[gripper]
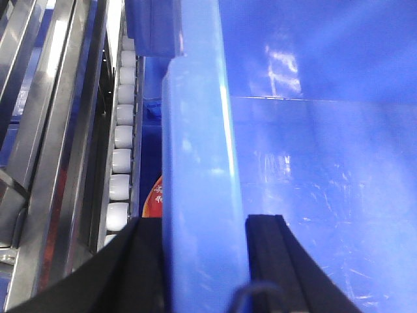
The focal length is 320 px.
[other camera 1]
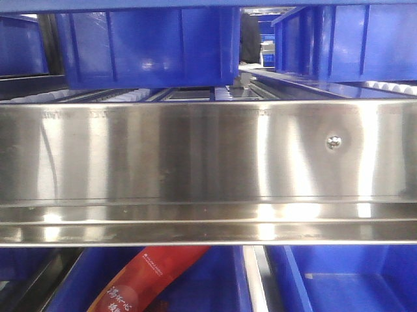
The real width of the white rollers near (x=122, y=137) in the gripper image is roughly 2.2 centimetres.
